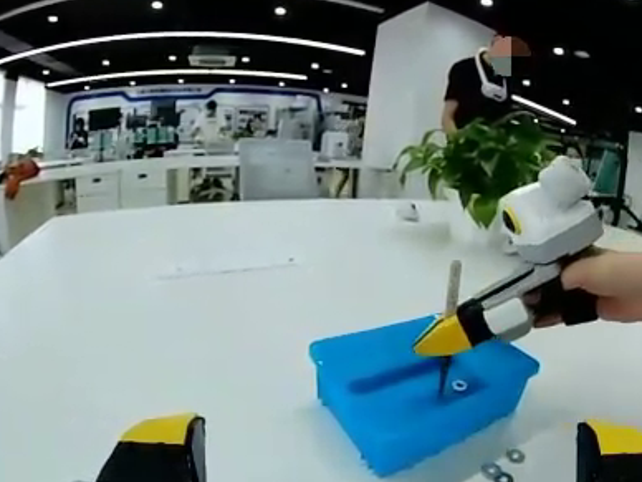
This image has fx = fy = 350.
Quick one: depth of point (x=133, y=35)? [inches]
147.7 in
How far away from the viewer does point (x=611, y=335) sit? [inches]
14.2 in
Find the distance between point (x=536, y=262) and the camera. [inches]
9.5 in
